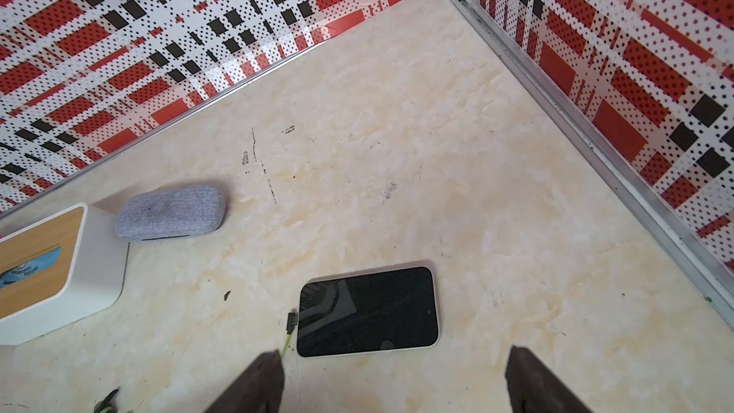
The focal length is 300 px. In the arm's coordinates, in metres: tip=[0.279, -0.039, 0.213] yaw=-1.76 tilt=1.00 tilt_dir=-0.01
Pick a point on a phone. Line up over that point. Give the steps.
Phone: at (365, 311)
Spot straight below the gripper: (451, 385)
Error right in the picture ~ -0.081 m
Error up in the picture ~ 0.059 m
Picture right, in the arm's axes = (cos(yaw), sin(yaw)) = (cos(-1.76), sin(-1.76)) = (-0.188, -0.982)
Picture up, in the arm's axes = (-sin(yaw), cos(yaw)) = (0.982, -0.188)
Move = error right * picture right + error up * picture up = -0.081 * (-0.188, -0.982) + 0.059 * (0.982, -0.188) = (0.073, 0.068) m
Target = tip + move = (0.279, -0.039) + (0.073, 0.068) = (0.352, 0.029) m
Length of the move = sqrt(0.073**2 + 0.068**2) = 0.100 m
Lined up before the move (within 0.02 m)? 0.100 >= 0.02, so no
